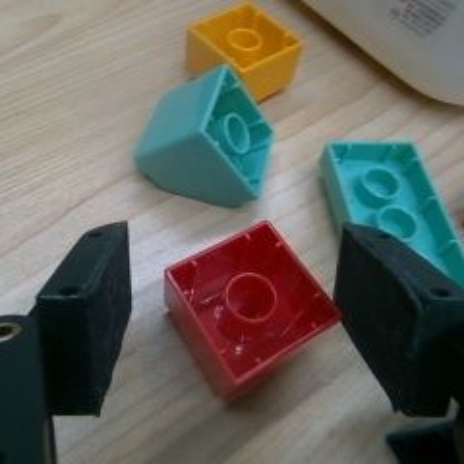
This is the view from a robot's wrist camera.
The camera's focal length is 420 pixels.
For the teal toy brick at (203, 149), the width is 4.1 cm.
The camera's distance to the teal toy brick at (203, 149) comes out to 12.1 cm.
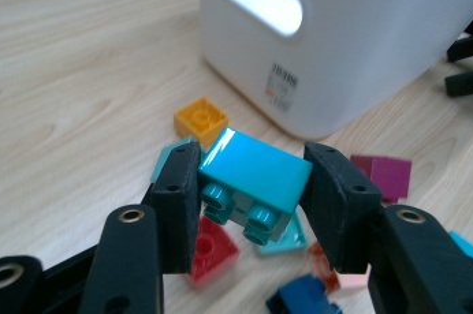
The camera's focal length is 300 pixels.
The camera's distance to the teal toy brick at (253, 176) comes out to 8.9 cm.
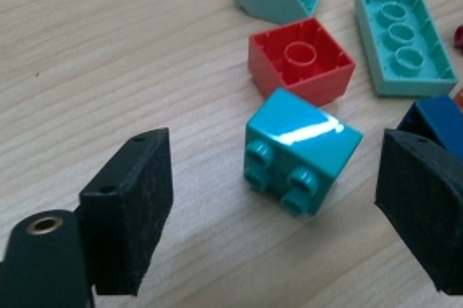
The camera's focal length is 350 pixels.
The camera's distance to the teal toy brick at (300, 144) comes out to 10.5 cm.
